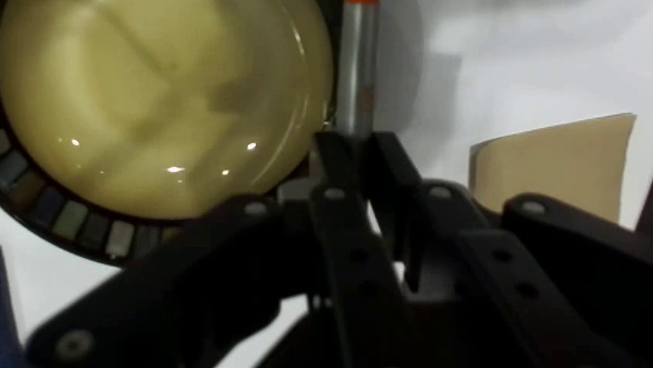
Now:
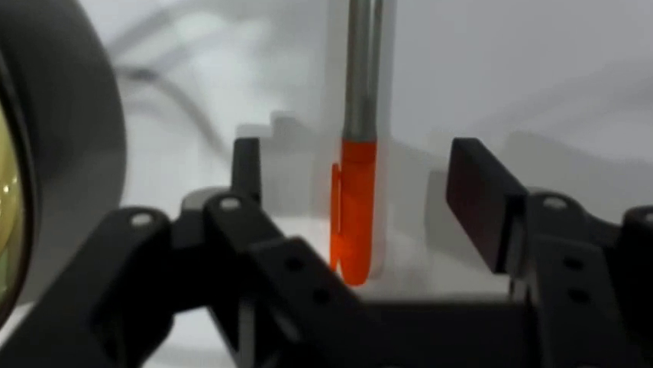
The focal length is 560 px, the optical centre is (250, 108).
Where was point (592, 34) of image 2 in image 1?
out of view
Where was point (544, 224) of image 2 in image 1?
on the gripper
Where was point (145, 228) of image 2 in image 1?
on the gripper
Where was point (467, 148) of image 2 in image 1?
on the gripper
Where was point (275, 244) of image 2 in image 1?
on the gripper
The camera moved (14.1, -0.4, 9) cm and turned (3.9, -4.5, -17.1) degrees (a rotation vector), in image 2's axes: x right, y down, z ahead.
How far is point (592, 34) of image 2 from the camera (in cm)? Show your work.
Match in image 1: out of view, so can't triangulate
Depth by eye ≈ 18.4 cm
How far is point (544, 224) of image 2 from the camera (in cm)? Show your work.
Match in image 1: it moves with the camera, so can't triangulate
Depth by eye ≈ 11.4 cm
